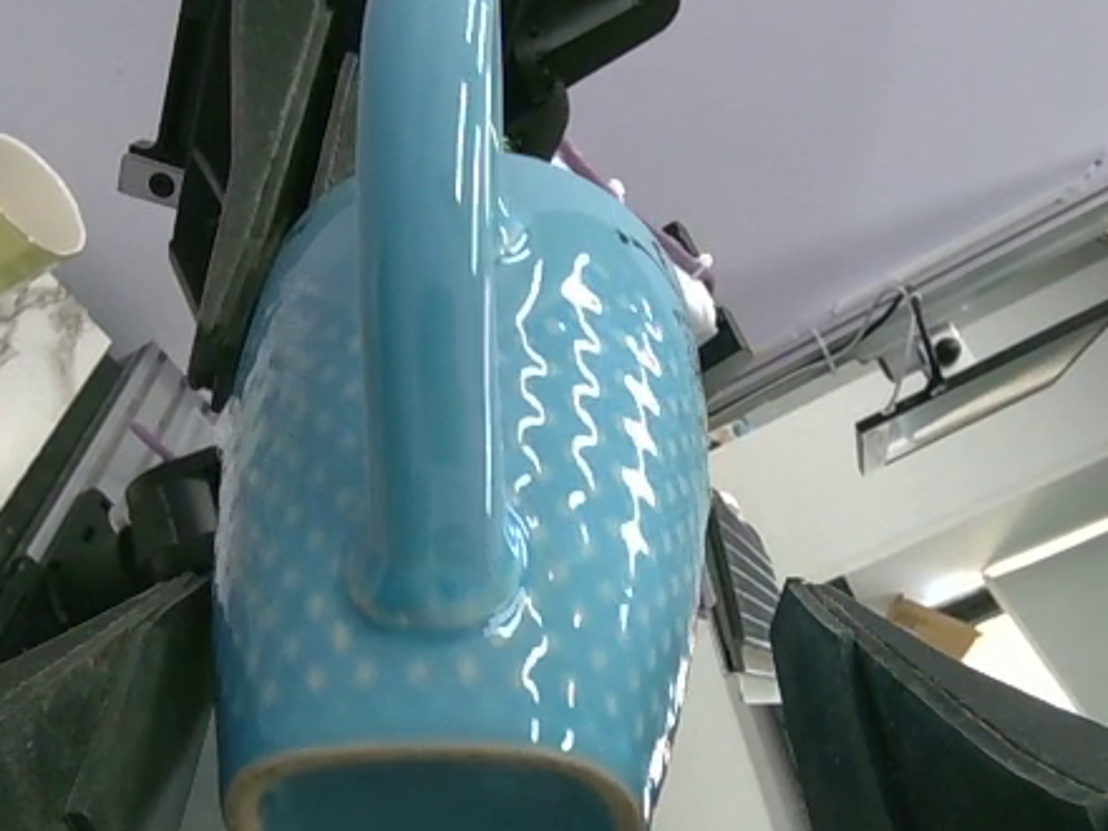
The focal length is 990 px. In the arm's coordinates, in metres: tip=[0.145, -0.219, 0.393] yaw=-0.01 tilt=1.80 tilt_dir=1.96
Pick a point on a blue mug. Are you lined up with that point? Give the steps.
Blue mug: at (467, 497)
Spot straight below the gripper: (495, 603)
Offset right in the image ≈ -0.029 m
Offset up in the image ≈ -0.031 m (as if seen from straight overhead; perspective puts the point's pixel above the landing spot)
Image right, in the arm's axes = (cos(yaw), sin(yaw)) = (cos(-0.01), sin(-0.01)) = (1.000, -0.010)
Image up, in the arm's axes = (-sin(yaw), cos(yaw)) = (0.010, 1.000)
Move = offset right * image right + offset up * image up = -0.029 * (1.000, -0.010) + (-0.031) * (0.010, 1.000) = (-0.029, -0.031) m
Target = tip + move = (0.145, -0.219) + (-0.029, -0.031) = (0.116, -0.250) m
Length of the move = sqrt((-0.029)^2 + (-0.031)^2) = 0.042 m
Lined up (within 0.02 m)? 0.042 >= 0.02, so no
